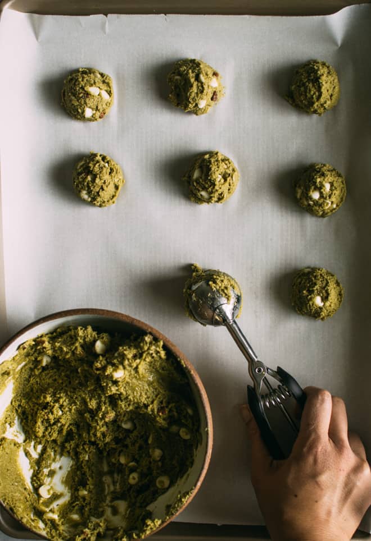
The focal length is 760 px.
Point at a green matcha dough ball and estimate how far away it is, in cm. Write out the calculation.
Position in the image: (213, 283)
Endpoints: (184, 288), (238, 284)
Apparent size = √((238 - 184)² + (288 - 284)²) = 54 px
True size ≈ 4.2 cm
Depth = focal length × true size / apparent size = 760 × 4.2 / 54 = 59.1 cm
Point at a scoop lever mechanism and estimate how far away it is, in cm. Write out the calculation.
Position in the image: (258, 371)
Endpoints: (204, 273), (290, 450)
Apparent size = √((290 - 204)² + (450 - 273)²) = 197 px
True size ≈ 15.1 cm
Depth = focal length × true size / apparent size = 760 × 15.1 / 197 = 58.3 cm
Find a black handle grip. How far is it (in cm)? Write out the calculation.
Position in the image: (263, 417)
Endpoints: (270, 454), (284, 371)
Apparent size = √((284 - 270)² + (454 - 371)²) = 84 px
True size ≈ 6.5 cm
Depth = focal length × true size / apparent size = 760 × 6.5 / 84 = 58.8 cm
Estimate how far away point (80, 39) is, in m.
0.606
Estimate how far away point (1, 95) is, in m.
0.608
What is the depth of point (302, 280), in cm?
59.9
